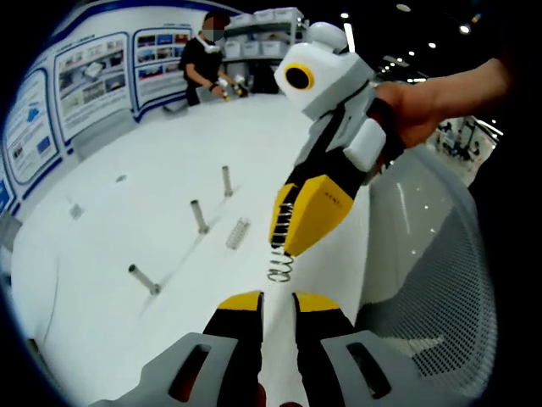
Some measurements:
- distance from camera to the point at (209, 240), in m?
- 0.249 m.
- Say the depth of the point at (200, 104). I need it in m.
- 1.134 m.
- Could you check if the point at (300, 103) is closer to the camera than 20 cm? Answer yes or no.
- Yes.
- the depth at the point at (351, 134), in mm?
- 94 mm.
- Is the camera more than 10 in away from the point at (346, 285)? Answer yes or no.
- No.
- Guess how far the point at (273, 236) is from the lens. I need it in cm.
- 12.0 cm.
